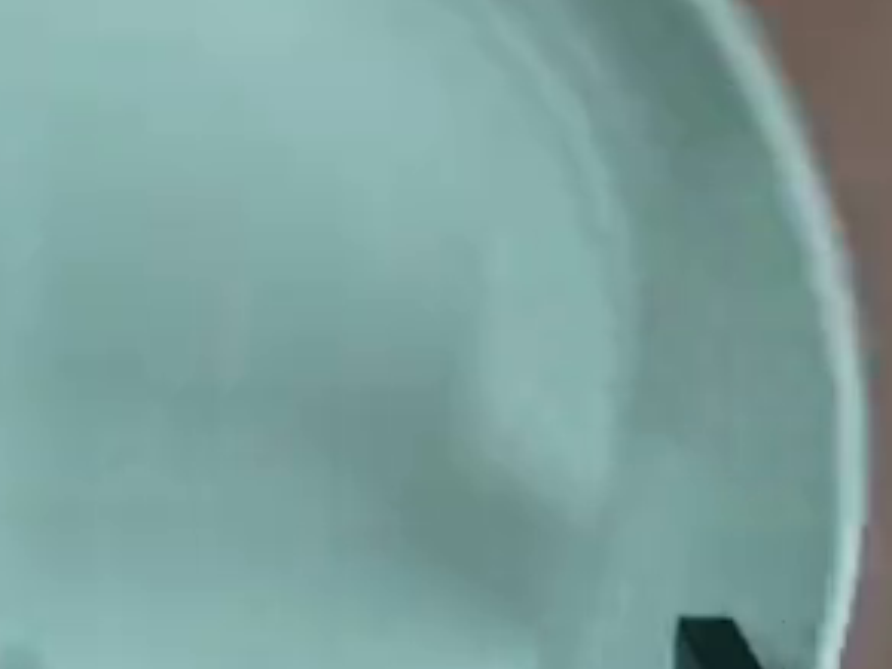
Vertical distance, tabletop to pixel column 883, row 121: 0.0 cm
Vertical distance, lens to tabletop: 15.4 cm
